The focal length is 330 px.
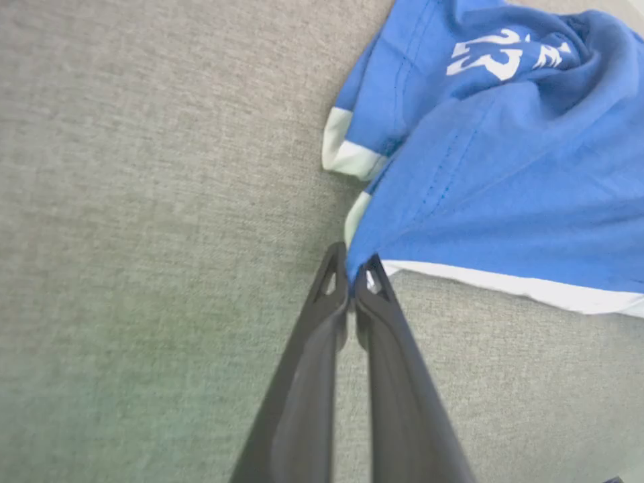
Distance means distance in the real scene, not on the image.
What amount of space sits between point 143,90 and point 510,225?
14.9 cm

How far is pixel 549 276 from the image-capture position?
0.164m

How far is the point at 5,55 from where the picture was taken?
87mm

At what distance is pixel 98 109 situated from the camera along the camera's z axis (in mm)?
95

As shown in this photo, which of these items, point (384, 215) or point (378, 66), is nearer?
point (384, 215)

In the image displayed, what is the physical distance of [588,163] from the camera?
144 millimetres

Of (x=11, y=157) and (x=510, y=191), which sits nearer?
(x=11, y=157)

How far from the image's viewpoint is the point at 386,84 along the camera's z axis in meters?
0.124

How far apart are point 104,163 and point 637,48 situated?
24.2 cm

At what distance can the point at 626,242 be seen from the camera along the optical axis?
17.1cm

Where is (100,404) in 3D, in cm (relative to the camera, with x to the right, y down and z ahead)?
(-6.2, 4.6, 9.4)

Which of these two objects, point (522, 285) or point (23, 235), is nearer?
point (23, 235)

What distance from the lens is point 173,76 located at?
103mm

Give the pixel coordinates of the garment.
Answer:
(548, 168)

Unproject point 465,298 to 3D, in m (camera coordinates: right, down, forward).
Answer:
(0.065, 0.026, 0.148)

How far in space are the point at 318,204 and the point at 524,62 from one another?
10.4 centimetres

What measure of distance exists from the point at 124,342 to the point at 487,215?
13.7 cm

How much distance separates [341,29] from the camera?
0.129 meters
